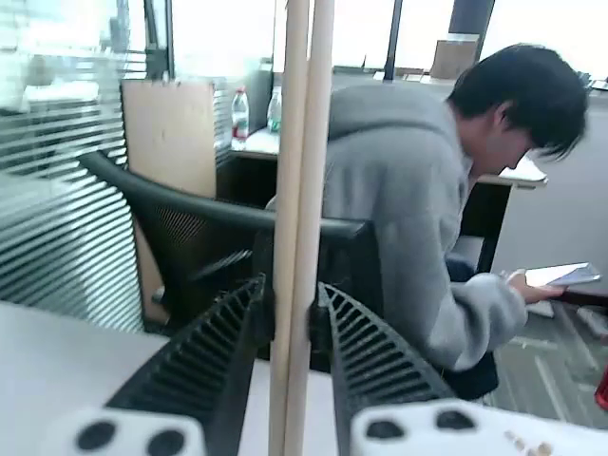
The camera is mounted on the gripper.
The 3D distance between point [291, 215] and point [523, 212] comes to 220.4 cm.
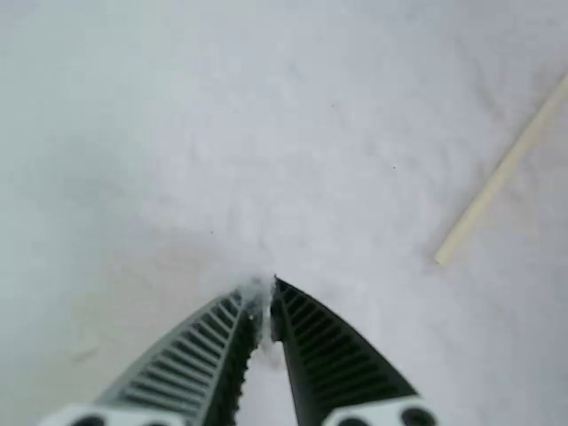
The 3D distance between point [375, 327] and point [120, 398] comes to 10.7 cm.
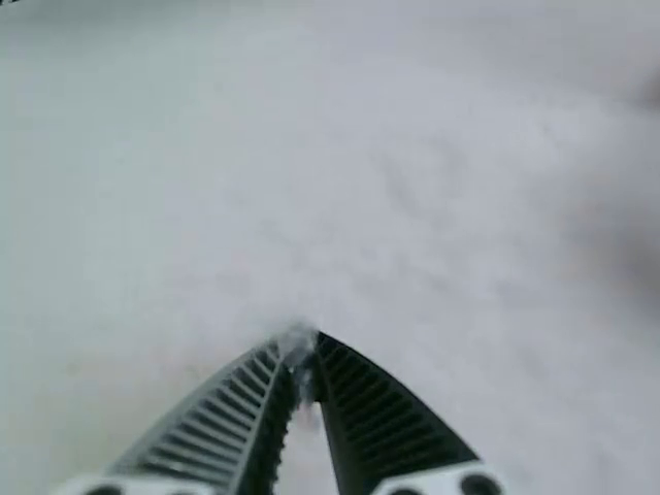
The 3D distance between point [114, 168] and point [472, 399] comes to 22.4 cm.
